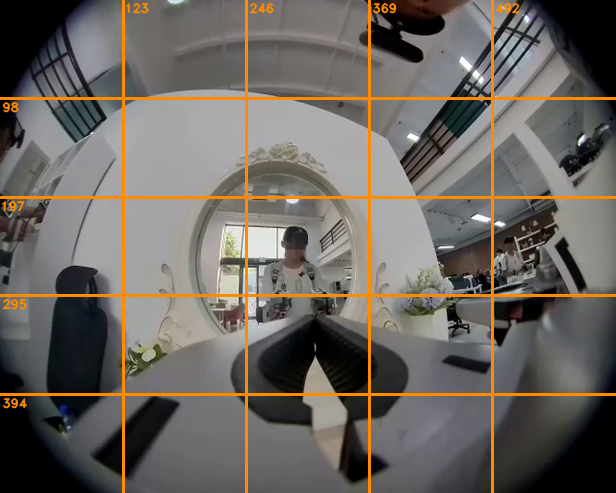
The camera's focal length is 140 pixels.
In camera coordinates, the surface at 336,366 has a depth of 7.9 cm.
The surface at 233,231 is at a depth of 39.7 cm.
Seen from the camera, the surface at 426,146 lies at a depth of 196.3 cm.
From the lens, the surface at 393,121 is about 262.4 cm away.
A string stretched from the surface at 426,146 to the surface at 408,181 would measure 253.1 cm.
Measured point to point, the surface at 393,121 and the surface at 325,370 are 448.3 cm apart.
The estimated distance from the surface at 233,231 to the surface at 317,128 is 64.0 cm.
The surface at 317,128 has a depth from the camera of 61.3 cm.
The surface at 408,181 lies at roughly 68.5 cm from the camera.
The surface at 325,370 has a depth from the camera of 9.1 cm.
